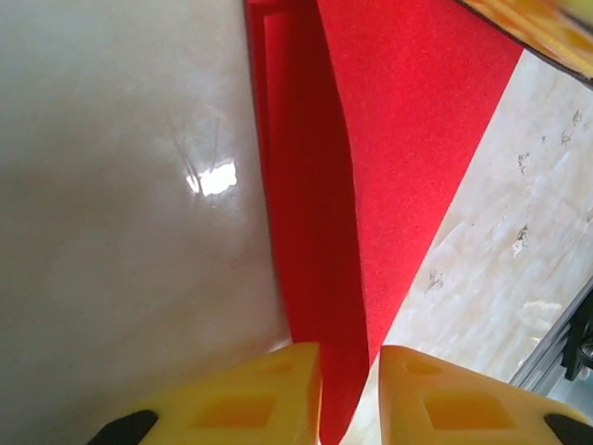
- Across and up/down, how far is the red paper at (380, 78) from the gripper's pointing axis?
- The gripper should go 0.6 cm right and 5.3 cm up.
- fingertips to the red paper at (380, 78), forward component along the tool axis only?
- Around 2.3 cm to go.
